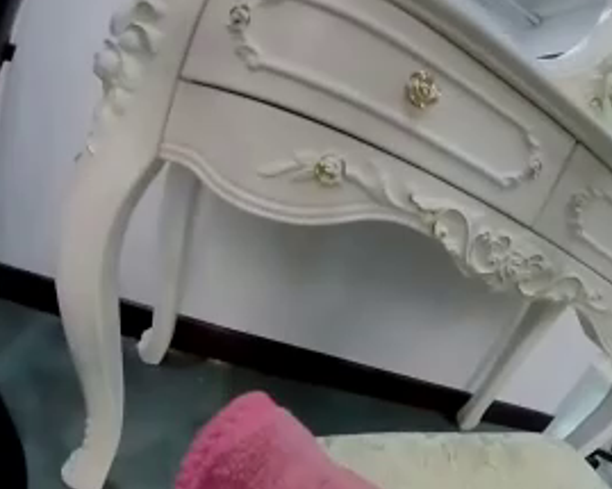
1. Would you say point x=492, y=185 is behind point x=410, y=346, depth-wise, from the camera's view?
no
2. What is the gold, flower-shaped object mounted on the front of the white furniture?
It is a decorative drawer knob.
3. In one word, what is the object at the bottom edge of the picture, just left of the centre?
Cloth
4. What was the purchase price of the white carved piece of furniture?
The purchase price cannot be determined from the photo.
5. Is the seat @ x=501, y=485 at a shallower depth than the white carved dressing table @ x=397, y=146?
yes
